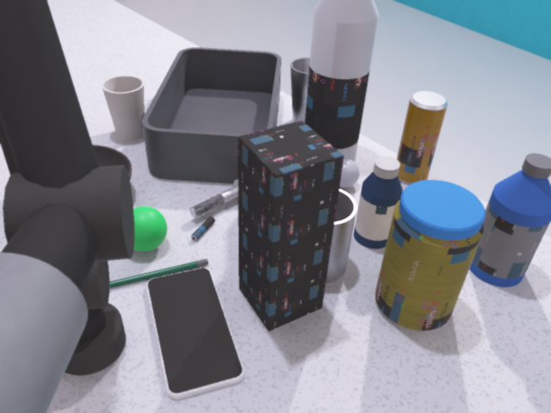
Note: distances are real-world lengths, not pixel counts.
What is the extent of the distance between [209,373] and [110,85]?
1.728 ft

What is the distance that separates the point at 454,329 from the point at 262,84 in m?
0.610

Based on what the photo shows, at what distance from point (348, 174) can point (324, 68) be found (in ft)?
0.505

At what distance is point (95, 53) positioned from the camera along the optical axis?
44.73 inches

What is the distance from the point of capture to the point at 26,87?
277 mm

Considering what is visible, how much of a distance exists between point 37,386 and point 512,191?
519 mm

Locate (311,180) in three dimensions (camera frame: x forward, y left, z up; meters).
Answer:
(0.460, -0.032, 0.023)

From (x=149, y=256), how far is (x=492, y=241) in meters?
0.415

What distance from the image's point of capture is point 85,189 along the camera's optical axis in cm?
28.5

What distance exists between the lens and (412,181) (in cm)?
78.5

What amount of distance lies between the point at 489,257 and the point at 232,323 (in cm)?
31.3

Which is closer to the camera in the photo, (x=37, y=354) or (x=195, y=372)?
(x=37, y=354)

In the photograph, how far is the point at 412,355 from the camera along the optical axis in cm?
54.7

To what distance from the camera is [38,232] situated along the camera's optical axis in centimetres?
25.8

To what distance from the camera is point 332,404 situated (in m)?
0.500

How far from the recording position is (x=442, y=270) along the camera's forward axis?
508 millimetres

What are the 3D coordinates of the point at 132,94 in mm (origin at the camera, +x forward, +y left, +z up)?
(802, 223, 175)

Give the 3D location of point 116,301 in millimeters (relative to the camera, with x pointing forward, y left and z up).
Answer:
(590, 182, -109)

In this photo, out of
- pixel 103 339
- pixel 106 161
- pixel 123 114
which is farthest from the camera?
pixel 123 114

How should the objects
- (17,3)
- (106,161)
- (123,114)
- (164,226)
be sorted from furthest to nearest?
(123,114), (106,161), (164,226), (17,3)

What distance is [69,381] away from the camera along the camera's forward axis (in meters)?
0.508

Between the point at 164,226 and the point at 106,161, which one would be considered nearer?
the point at 164,226
